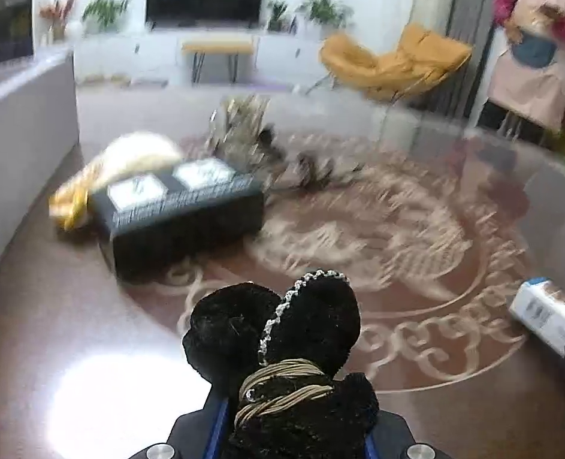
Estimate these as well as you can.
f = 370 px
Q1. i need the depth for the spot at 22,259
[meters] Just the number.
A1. 0.18

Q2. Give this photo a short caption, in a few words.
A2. Gripper over a patterned brown tabletop

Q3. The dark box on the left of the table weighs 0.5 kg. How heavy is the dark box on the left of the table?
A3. The dark box weighs 0.5 kg.

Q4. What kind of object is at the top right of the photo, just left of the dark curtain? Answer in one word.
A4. Chair

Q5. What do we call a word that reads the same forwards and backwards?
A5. A word that reads the same in both directions is called a palindrome.

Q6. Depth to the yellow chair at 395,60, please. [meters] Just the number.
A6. 1.86

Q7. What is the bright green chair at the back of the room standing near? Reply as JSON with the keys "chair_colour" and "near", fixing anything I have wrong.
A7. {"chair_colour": "mustard yellow, not bright green", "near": "a dark curtain"}

